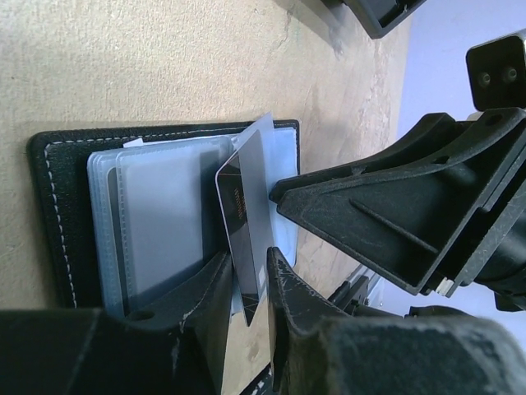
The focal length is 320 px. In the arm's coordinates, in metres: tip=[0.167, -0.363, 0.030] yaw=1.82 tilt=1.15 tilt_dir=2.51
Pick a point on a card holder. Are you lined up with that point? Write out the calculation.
Card holder: pixel (62, 214)
Where the gripper would land if lowered vertically: (242, 252)
Offset right in the picture ≈ -0.073 m
Offset up in the picture ≈ 0.034 m
Picture right, in the arm's axes = (cos(yaw), sin(yaw)) = (cos(1.82), sin(1.82)) = (-0.247, 0.969)
Picture up, in the arm's axes = (-sin(yaw), cos(yaw)) = (-0.969, -0.247)
Move = offset right · picture right + offset up · picture up = -0.073 · (-0.247, 0.969) + 0.034 · (-0.969, -0.247) = (-0.015, -0.079) m
Goal = tip + move = (0.167, -0.363) + (-0.015, -0.079) = (0.152, -0.442) m
Length of the move = √((-0.015)² + (-0.079)²) = 0.080 m
Lined up (within 0.02 m)? 0.080 ≥ 0.02, so no
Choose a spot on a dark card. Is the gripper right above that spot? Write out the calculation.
Dark card: pixel (234, 206)
Where the gripper would land if lowered vertically: (242, 252)
Offset right in the picture ≈ -0.008 m
Offset up in the picture ≈ 0.025 m
Picture right, in the arm's axes = (cos(yaw), sin(yaw)) = (cos(1.82), sin(1.82)) = (-0.247, 0.969)
Picture up, in the arm's axes = (-sin(yaw), cos(yaw)) = (-0.969, -0.247)
Move = offset right · picture right + offset up · picture up = -0.008 · (-0.247, 0.969) + 0.025 · (-0.969, -0.247) = (-0.022, -0.014) m
Goal = tip + move = (0.167, -0.363) + (-0.022, -0.014) = (0.145, -0.377) m
Length of the move = √((-0.022)² + (-0.014)²) = 0.026 m
Lined up (within 0.02 m)? 0.026 ≥ 0.02, so no
